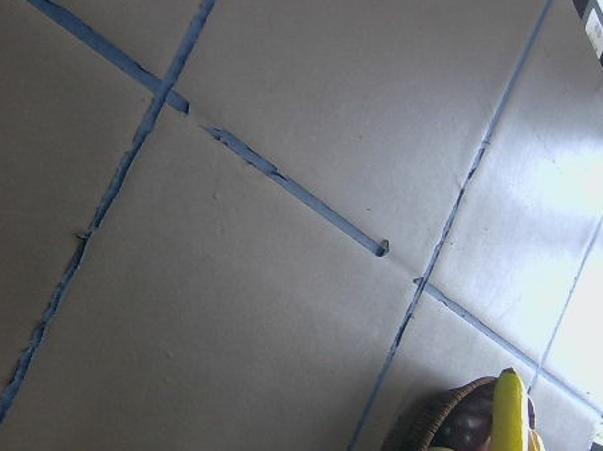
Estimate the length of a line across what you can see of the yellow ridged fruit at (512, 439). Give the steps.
True span ≈ 3.8 cm
Opposite edges: (492, 436), (526, 442)
Apparent span = √((526 − 492)² + (442 − 436)²) = 35 px
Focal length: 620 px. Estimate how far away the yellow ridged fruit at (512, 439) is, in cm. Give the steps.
Depth = focal length × true span ÷ apparent span = 620 × 3.8 ÷ 35 = 67.3 cm
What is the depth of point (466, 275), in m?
0.737
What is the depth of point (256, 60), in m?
0.462
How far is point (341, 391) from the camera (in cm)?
62.3
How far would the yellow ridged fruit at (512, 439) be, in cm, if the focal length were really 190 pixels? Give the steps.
Depth = focal length × true span ÷ apparent span = 190 × 3.8 ÷ 35 = 20.6 cm
